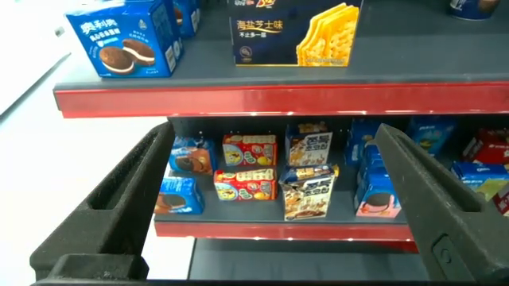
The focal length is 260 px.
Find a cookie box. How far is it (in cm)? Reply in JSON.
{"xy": [123, 40], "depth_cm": 33.1}
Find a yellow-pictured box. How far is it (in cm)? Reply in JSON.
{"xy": [298, 32], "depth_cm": 32.5}
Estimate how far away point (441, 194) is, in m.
0.079
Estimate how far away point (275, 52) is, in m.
0.347
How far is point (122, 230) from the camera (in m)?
0.075
